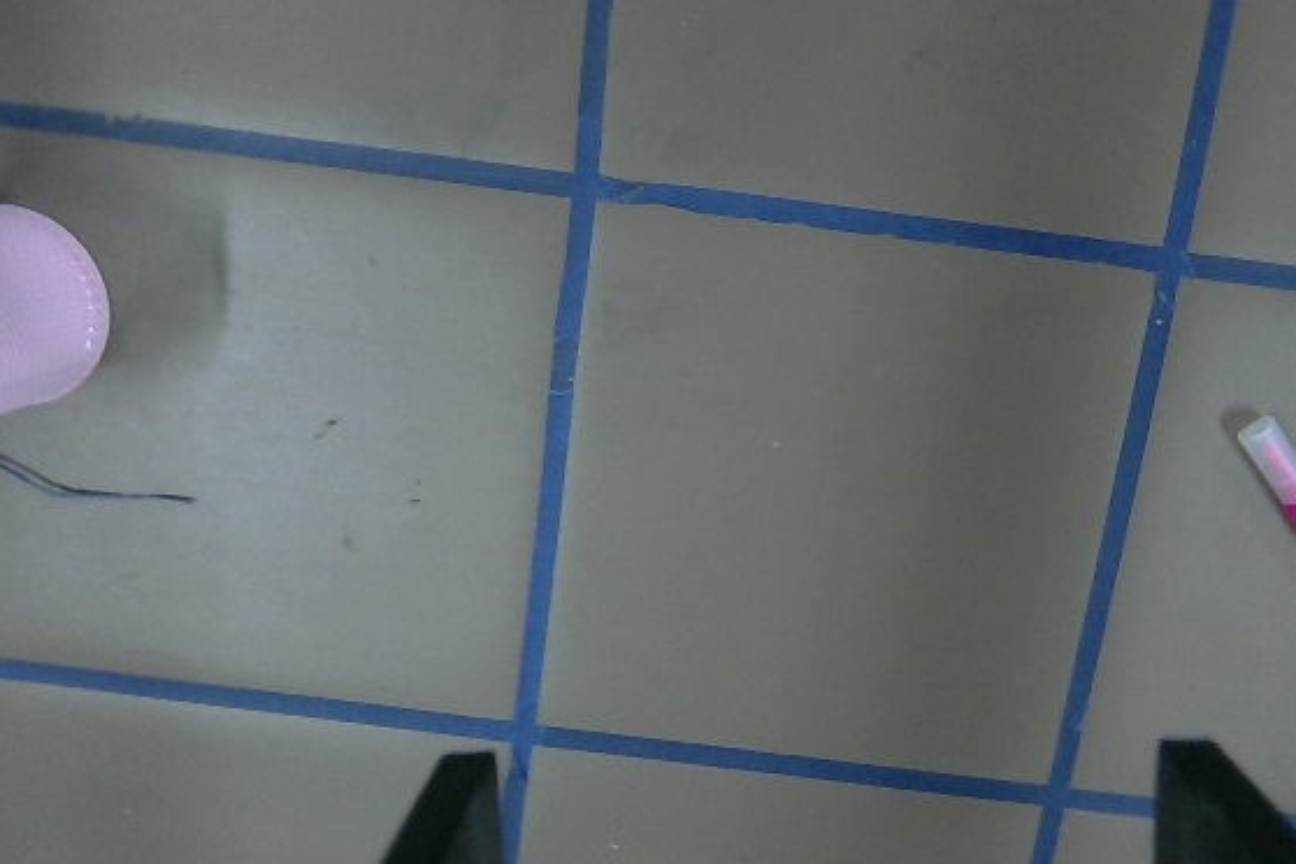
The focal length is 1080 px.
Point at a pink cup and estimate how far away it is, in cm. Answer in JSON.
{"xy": [52, 317], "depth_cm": 40.8}
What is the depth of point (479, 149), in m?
0.429
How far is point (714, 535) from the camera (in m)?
0.460
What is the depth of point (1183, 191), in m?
0.432
